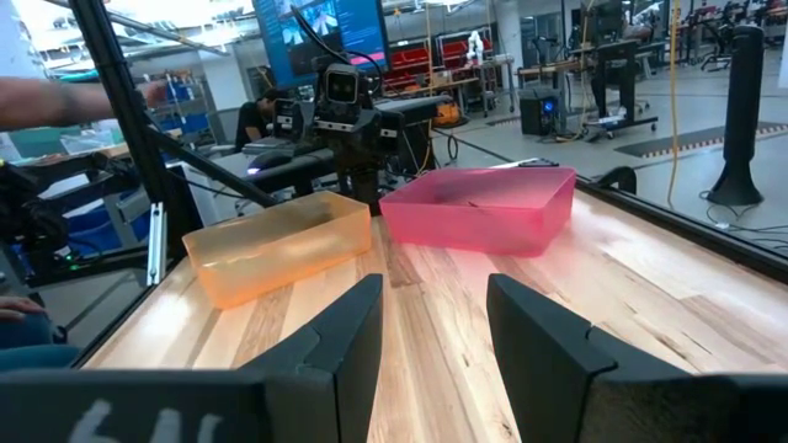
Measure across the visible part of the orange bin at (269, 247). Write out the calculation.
Physical size ≈ 24.8 cm
Edge pixels: (197, 274), (369, 219)
Size in the image = √((369 - 197)² + (274 - 219)²) = 181 px
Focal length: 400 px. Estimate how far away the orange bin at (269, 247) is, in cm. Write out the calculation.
Distance = focal length · physical size / size in the image = 400 · 24.8 / 181 = 54.8 cm
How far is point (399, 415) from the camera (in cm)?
30.6
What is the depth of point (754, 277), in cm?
39.5
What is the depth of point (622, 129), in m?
3.81
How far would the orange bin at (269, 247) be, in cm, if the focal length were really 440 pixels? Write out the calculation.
Distance = focal length · physical size / size in the image = 440 · 24.8 / 181 = 60.3 cm
